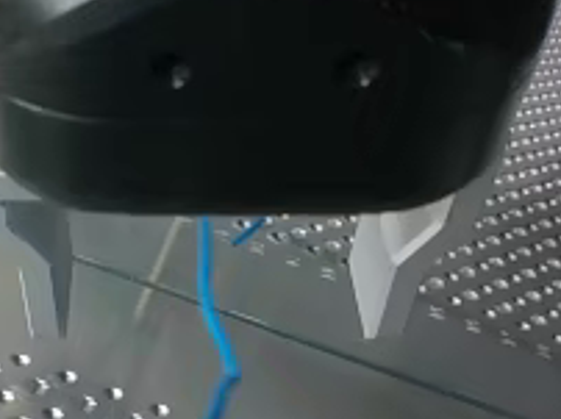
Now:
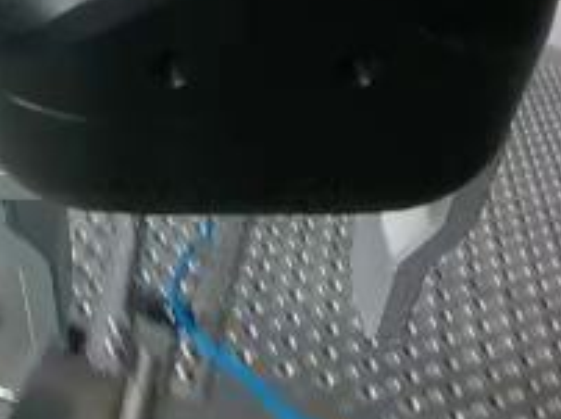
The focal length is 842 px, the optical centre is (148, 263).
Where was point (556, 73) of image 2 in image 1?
out of view
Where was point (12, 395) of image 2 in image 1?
out of view
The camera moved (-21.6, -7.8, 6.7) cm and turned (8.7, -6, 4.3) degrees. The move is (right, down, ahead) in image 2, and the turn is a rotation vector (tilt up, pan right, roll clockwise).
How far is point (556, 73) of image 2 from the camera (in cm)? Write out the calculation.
Match in image 1: out of view, so can't triangulate
Estimated depth ≈ 84.0 cm
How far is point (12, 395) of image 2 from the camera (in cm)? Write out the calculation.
Match in image 1: out of view, so can't triangulate
Estimated depth ≈ 35.3 cm
